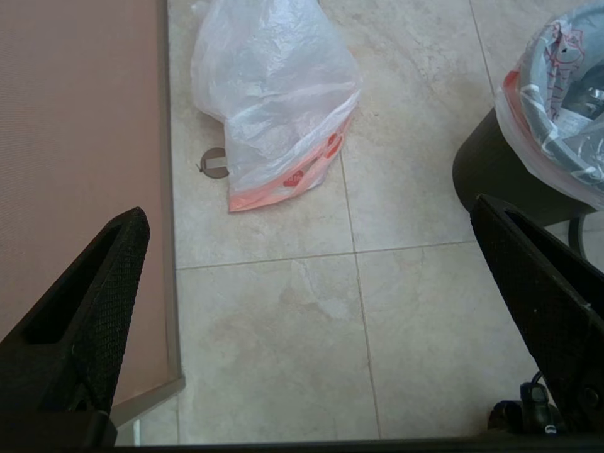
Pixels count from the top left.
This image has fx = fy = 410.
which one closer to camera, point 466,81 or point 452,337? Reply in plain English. Between point 466,81 and point 452,337, the one closer to the camera is point 452,337.
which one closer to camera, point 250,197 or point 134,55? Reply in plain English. Between point 250,197 and point 134,55, the one closer to the camera is point 134,55.
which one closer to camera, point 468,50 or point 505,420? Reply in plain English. Between point 468,50 and point 505,420, the one closer to the camera is point 505,420.
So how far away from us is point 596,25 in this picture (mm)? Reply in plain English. In camera coordinates, point 596,25 has a depth of 523 mm.
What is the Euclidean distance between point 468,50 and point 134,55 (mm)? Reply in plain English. Point 134,55 lies at a distance from point 468,50 of about 631 mm.
